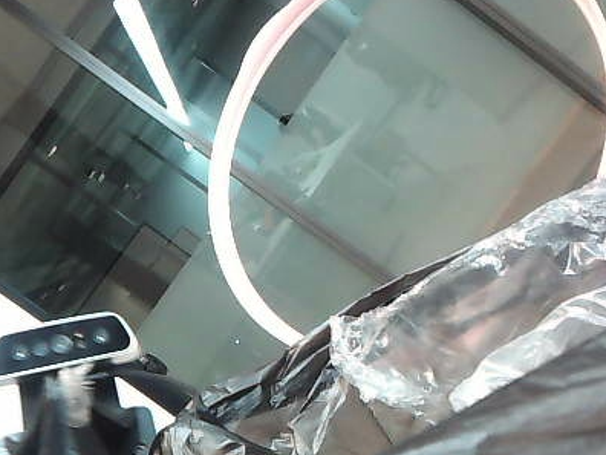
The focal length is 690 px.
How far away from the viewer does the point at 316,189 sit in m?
About 2.89 m.
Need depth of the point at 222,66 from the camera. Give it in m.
About 3.26 m.
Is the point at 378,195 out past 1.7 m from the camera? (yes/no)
Yes.
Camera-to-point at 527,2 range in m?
About 2.85 m.
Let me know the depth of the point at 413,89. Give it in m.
About 2.91 m.
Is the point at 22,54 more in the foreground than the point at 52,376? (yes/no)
No.
